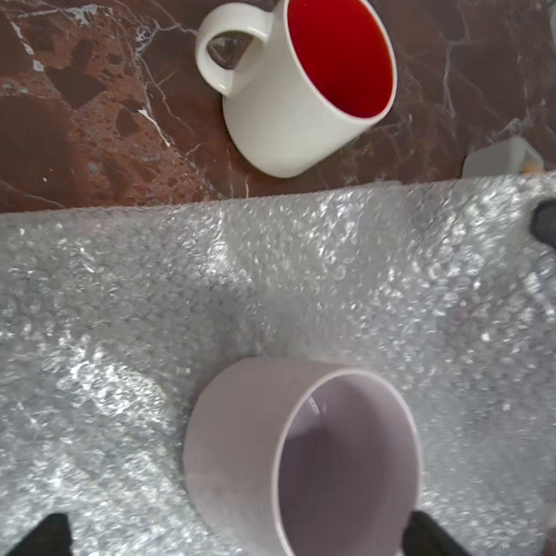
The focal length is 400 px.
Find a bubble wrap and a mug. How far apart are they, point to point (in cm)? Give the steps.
Bubble wrap: at (6, 352), depth ≈ 20.1 cm
Mug: at (307, 88), depth ≈ 21.4 cm
Difference across the image ≈ 20.0 cm
Depth difference = 21.4 - 20.1 = 1.3 cm
Straight-line distance = √(difference across the image² + depth difference²) = √(20.0² + 1.3²) = 20.0 cm
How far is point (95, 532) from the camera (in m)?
0.209
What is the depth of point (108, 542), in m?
0.211
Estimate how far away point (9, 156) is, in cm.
21.4
